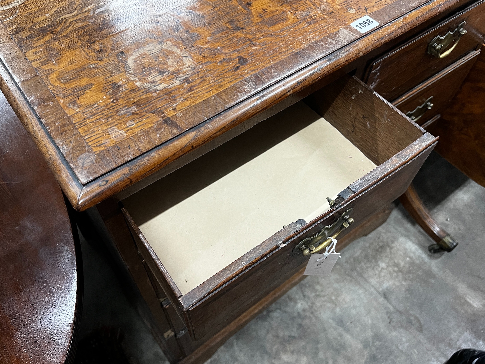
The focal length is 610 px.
Along the viewing direction, how far away is the brass drawer handle at x=325, y=235, in cm?
roughly 73.6cm
Give me a length estimate for the handwritten tag at x=321, y=264. Answer in cm.
roughly 5.3cm
How long is the brass drawer handle at x=325, y=235 physically, in cm?
roughly 8.0cm
How far is the open drawer at x=272, y=199 from where the picture was taken, in cm?
roughly 79.9cm
